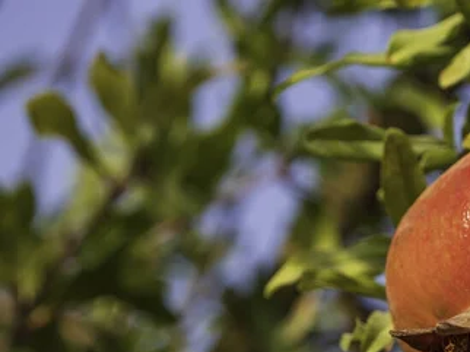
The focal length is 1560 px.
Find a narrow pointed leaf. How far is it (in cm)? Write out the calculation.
Position in the image: (336, 269)
Edges: (267, 282), (384, 262)
Size in pixels = √((384 - 267)² + (282 - 262)²) = 119 px
Real size ≈ 3.4 cm
Distance from the camera = focal length · real size / size in pixels = 1560 · 3.4 / 119 = 44.6 cm
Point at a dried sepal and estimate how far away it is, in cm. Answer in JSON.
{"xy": [464, 322], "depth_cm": 34.9}
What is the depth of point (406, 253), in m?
0.371
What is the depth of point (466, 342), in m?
0.357
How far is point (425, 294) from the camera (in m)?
0.365
